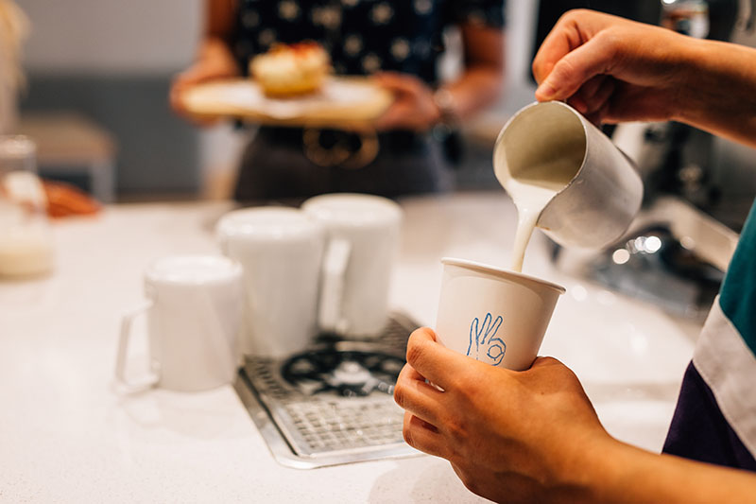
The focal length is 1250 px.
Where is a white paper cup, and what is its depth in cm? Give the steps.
Pixel: (493, 313)
Opposite edges: (440, 295), (545, 331)
Apparent size = √((545 - 440)² + (331 - 295)²) = 111 px
Real size ≈ 7.5 cm
Depth = focal length · real size / apparent size = 1250 · 7.5 / 111 = 84.5 cm
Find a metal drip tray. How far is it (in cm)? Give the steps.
Pixel: (330, 399)
Opposite edges: (254, 420), (394, 382)
Apparent size = √((394 - 254)² + (420 - 382)²) = 145 px
Real size ≈ 11.9 cm
Depth = focal length · real size / apparent size = 1250 · 11.9 / 145 = 102.6 cm
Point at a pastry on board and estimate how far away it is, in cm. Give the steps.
Pixel: (291, 69)
Opposite edges: (251, 75), (330, 63)
Apparent size = √((330 - 251)² + (75 - 63)²) = 80 px
Real size ≈ 10.5 cm
Depth = focal length · real size / apparent size = 1250 · 10.5 / 80 = 164.1 cm
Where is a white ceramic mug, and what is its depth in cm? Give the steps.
Pixel: (275, 275)
Opposite edges: (266, 207), (286, 355)
Apparent size = √((286 - 266)² + (355 - 207)²) = 149 px
Real size ≈ 13.1 cm
Depth = focal length · real size / apparent size = 1250 · 13.1 / 149 = 109.9 cm
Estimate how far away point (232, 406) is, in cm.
102.5
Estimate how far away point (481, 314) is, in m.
0.85
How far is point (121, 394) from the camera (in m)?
1.04
